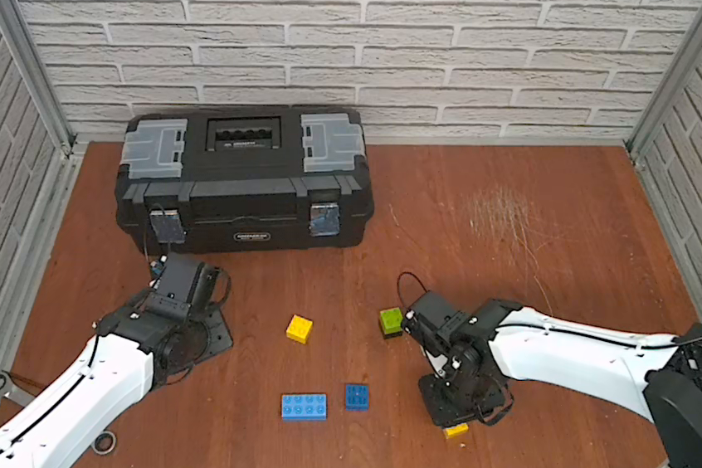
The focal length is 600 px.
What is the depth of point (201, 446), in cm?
85.4
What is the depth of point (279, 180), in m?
0.93
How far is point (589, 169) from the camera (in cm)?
120.0
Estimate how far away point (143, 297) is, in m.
0.68
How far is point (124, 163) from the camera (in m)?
0.95
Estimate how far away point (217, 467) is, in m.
0.83
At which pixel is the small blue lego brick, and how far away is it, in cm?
(358, 397), 88.2 cm
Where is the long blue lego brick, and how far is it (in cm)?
(296, 407), 87.2 cm
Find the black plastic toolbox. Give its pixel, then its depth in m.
(239, 180), 0.934 m
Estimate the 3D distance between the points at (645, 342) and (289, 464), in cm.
51.7
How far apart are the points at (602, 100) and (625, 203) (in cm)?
21.4
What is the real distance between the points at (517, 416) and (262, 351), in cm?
39.3
